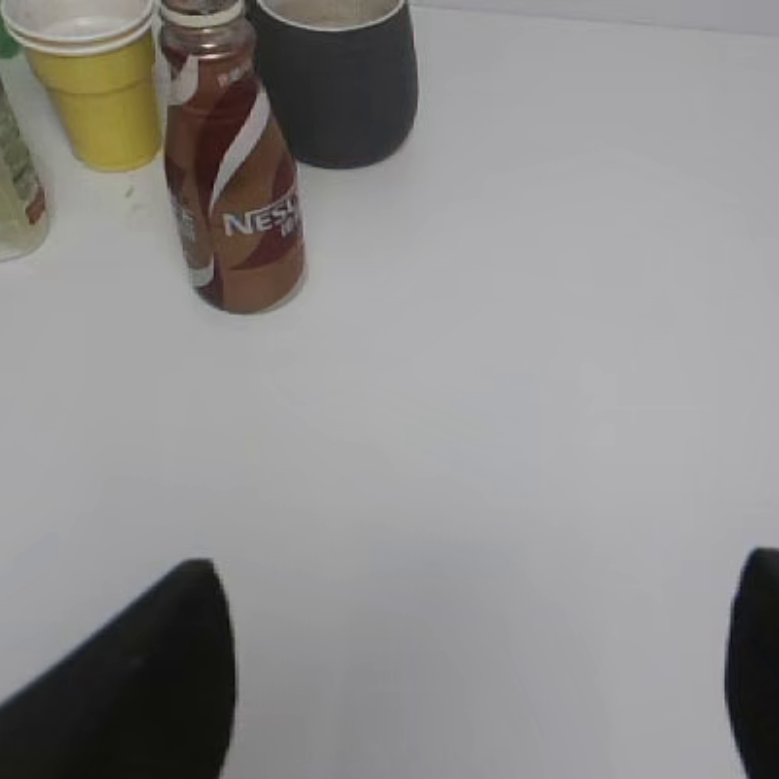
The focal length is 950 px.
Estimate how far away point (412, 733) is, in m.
0.346
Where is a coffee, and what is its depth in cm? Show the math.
Pixel: (230, 187)
Edges: (163, 163), (288, 147)
Size in the image = √((288 − 163)² + (163 − 147)²) = 126 px
True size ≈ 5.2 cm
Distance = focal length × true size / size in the image = 950 × 5.2 / 126 = 39.2 cm
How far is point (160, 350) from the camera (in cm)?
44.2
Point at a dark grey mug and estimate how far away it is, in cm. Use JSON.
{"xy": [333, 76], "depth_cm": 48.4}
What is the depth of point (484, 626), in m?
0.372
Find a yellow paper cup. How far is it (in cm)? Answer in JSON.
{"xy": [103, 88], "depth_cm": 47.4}
